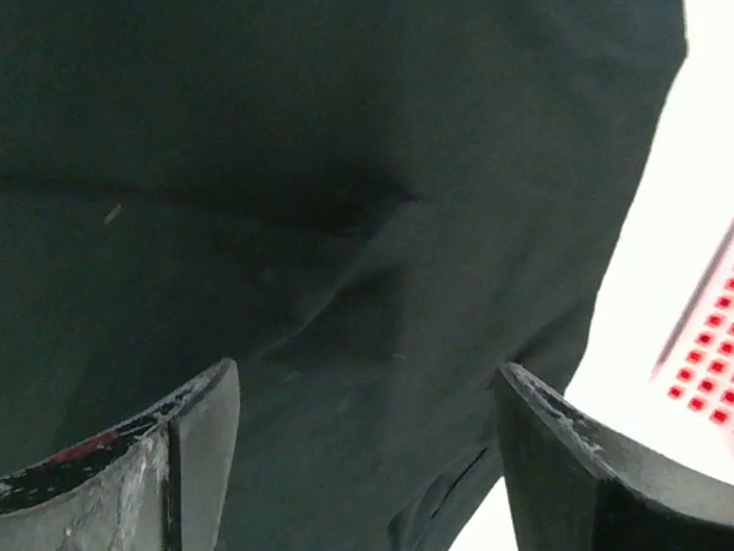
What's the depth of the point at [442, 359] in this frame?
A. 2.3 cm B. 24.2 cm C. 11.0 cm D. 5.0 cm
B
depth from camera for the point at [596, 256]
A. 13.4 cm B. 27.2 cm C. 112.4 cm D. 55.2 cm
B
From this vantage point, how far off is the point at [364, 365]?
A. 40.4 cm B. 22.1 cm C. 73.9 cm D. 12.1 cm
B
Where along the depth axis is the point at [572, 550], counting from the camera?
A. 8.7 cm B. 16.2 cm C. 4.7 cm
A
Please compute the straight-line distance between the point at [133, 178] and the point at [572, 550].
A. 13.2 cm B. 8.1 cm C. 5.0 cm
A
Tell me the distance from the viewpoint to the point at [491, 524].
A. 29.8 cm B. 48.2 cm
A
